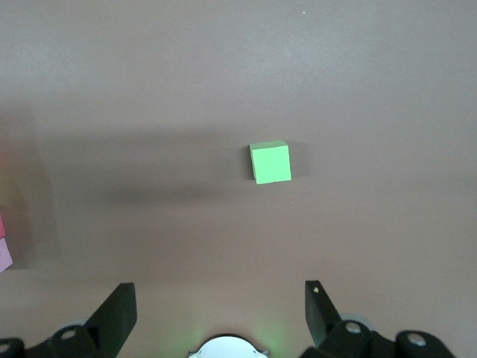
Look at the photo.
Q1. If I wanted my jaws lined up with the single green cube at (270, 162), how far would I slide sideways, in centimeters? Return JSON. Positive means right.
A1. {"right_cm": 6.3}

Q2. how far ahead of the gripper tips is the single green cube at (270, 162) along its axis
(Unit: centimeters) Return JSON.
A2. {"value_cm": 32.2}

